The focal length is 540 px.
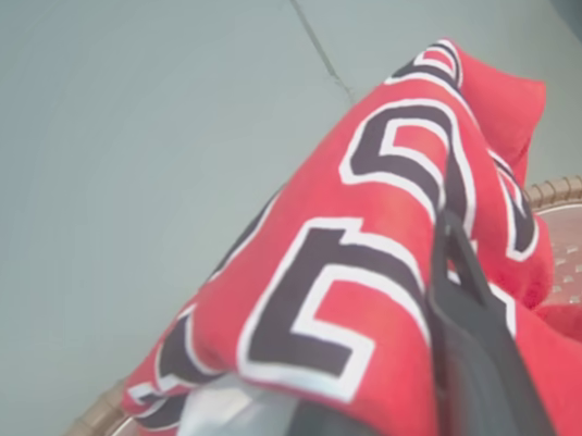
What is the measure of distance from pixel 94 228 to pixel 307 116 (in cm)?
16.5

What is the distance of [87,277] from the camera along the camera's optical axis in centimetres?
38.9

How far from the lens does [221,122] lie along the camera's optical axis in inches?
16.79

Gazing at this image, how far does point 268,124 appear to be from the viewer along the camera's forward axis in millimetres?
423

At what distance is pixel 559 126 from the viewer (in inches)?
15.82

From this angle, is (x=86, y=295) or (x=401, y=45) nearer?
(x=86, y=295)

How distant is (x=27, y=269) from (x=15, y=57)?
177 mm

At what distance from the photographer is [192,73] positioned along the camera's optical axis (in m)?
0.445

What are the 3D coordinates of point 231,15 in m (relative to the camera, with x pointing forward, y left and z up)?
(0.465, 0.052, 0.173)

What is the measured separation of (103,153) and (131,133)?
0.076 feet

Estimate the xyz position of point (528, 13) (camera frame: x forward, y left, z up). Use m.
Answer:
(0.451, -0.217, 0.191)

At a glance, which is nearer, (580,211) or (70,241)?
(580,211)

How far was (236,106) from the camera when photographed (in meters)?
0.431

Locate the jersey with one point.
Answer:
(338, 263)

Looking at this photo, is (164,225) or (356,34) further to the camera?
(356,34)

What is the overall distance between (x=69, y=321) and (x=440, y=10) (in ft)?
1.225

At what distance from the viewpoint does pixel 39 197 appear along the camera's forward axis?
1.355 ft

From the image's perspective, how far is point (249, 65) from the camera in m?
0.445
